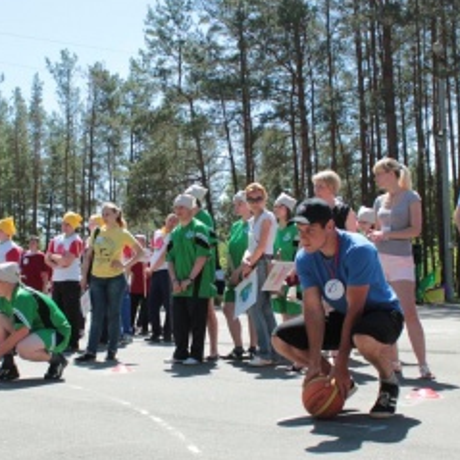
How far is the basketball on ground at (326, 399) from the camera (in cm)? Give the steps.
Edge pixels: (301, 397), (345, 397)
Actual span: about 31.4 cm
Apparent span = 345 - 301 = 44 px
Focal length: about 960 px
Depth = focal length * actual span / apparent span = 960 * 31.4 / 44 = 685.1 cm
